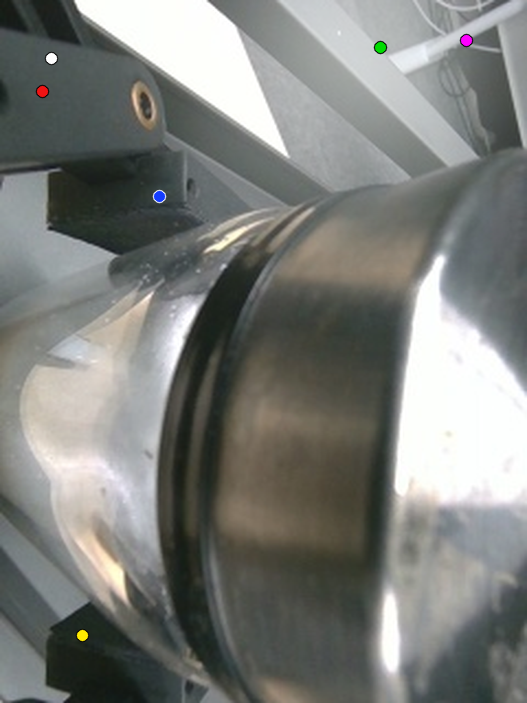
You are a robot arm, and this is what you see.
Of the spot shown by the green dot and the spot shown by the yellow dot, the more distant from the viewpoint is the spot shown by the green dot.
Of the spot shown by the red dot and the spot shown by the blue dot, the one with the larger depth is the spot shown by the blue dot.
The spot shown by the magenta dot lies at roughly 1.650 m from the camera.
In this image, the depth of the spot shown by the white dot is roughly 0.054 m.
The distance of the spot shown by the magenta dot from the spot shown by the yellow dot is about 2.051 m.
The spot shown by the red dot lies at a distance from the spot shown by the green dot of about 1.763 m.
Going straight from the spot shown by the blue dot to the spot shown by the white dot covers 0.024 m.
